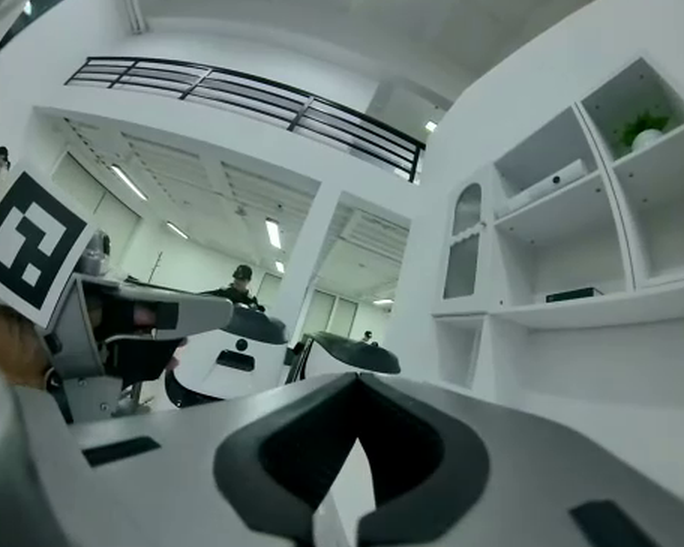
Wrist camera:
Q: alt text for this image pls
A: Wide-angle gripper view of a white room with wall shelving, an upper railing and a second handheld device with a square marker on the left.
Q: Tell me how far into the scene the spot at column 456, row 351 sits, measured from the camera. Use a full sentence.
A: The spot at column 456, row 351 has a depth from the camera of 0.842 meters.
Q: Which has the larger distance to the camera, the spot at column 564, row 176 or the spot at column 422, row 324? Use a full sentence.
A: Between the spot at column 564, row 176 and the spot at column 422, row 324, the greater distance from the camera belongs to the spot at column 422, row 324.
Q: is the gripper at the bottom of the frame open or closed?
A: Closed or nearly so, tips together
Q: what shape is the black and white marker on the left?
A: It's a square, tilted in the view.
